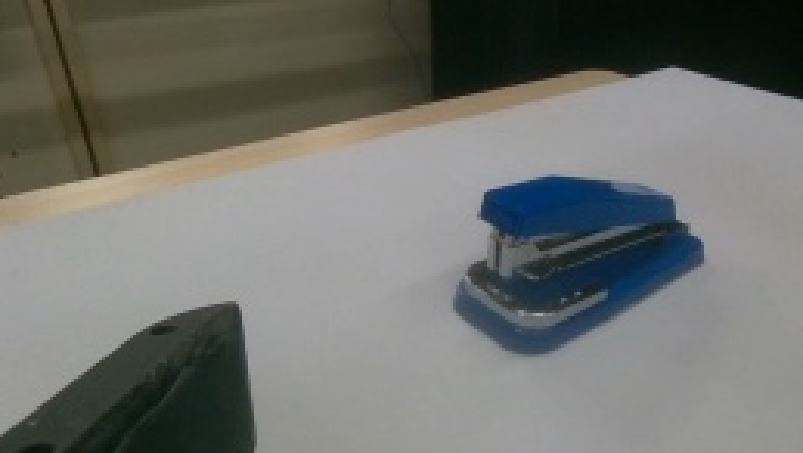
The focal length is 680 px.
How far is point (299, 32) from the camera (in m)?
1.584
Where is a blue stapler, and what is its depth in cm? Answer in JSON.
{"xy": [590, 246], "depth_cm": 31.0}
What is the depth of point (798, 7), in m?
0.907
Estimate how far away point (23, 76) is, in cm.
123.0
